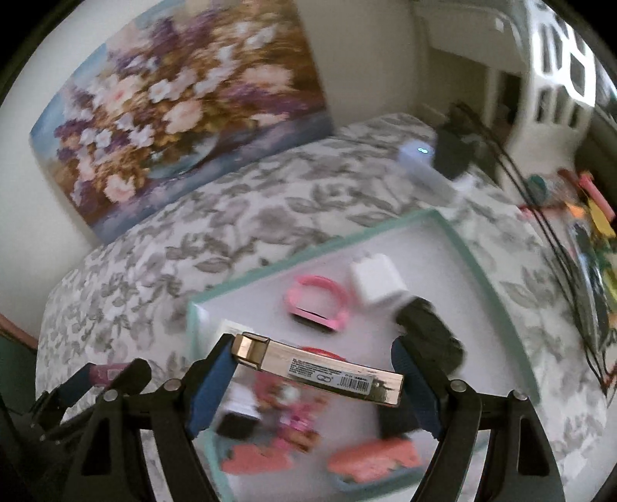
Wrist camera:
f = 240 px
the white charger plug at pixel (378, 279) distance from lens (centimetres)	20.6
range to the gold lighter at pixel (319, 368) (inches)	3.8
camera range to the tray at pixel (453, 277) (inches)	8.5
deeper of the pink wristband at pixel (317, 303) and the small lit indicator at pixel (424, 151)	small lit indicator
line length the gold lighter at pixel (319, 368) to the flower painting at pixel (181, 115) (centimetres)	43.5
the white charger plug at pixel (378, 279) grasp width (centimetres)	4.3
